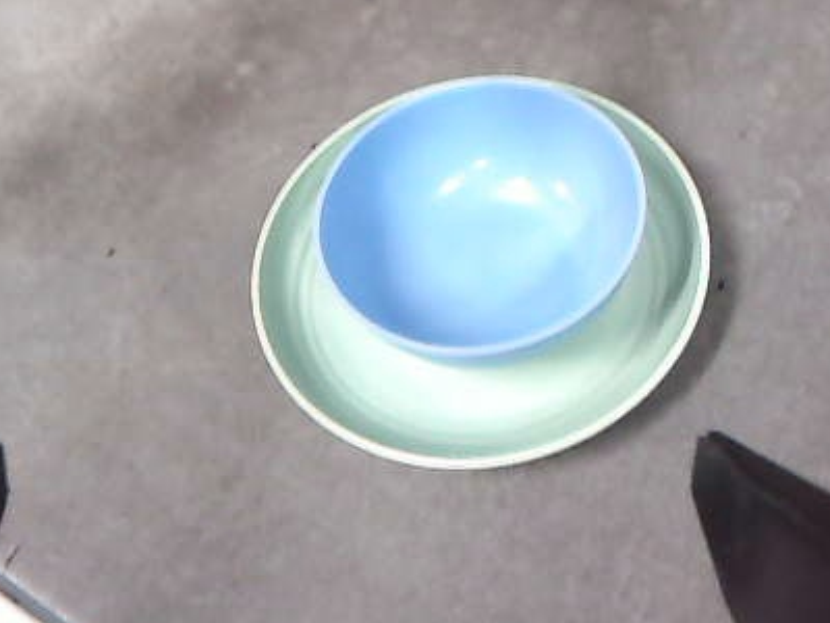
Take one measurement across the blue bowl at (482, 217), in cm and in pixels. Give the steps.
True size ≈ 13.1 cm
Edge pixels: (374, 324), (592, 107)
Size in pixels = √((592 − 374)² + (324 − 107)²) = 308 px
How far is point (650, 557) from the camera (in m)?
0.348
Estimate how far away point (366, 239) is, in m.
0.425
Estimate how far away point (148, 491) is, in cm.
41.5
